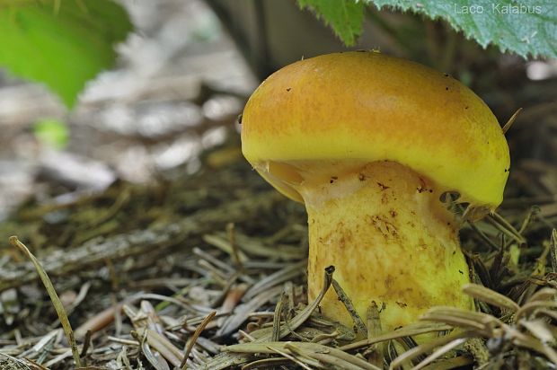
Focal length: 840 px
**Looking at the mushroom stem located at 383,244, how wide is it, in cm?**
2.7cm

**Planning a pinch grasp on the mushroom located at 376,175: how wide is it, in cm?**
4.5cm

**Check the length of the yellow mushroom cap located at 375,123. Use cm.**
4.1cm

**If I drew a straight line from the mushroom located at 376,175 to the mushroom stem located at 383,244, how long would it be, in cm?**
1.1cm

